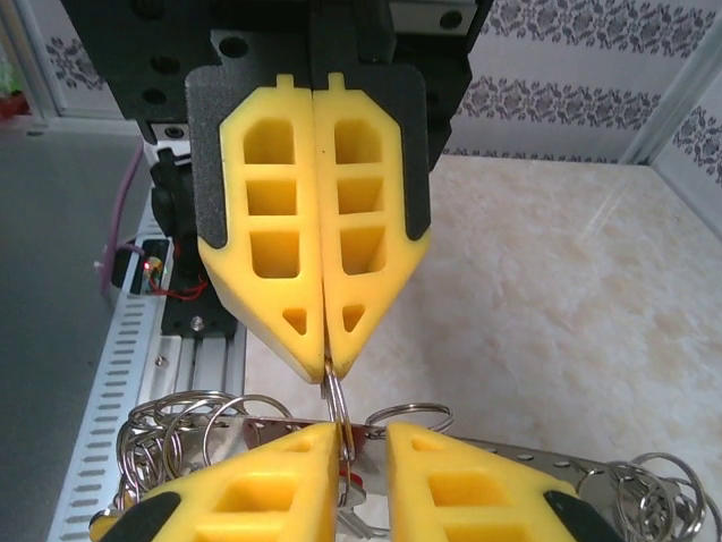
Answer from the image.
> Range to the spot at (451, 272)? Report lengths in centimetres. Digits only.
55.0
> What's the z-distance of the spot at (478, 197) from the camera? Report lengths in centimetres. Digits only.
66.6
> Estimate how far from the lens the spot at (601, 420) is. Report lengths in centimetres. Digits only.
43.8
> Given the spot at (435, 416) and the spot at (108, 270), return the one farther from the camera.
spot at (108, 270)
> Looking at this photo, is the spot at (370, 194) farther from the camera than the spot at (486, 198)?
No
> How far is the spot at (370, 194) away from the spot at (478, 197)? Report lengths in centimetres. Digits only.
59.6
